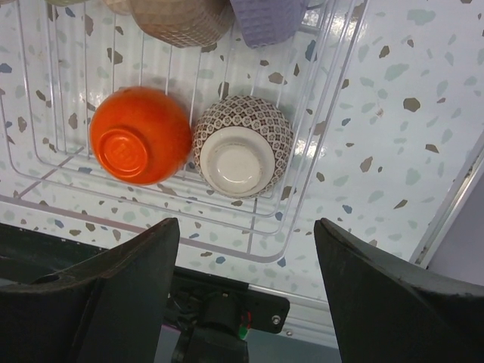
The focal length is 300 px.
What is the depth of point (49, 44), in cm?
33.4
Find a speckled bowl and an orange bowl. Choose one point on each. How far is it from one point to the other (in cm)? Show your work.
Speckled bowl: pixel (243, 135), depth ≈ 27.6 cm
Orange bowl: pixel (140, 132), depth ≈ 28.8 cm
Offset across the image ≈ 10.0 cm
Depth offset = 28.8 - 27.6 = 1.2 cm
Distance = √(offset across the image² + depth offset²) = √(10.0² + 1.2²) = 10.1 cm
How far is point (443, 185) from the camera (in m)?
0.36
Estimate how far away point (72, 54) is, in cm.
33.6
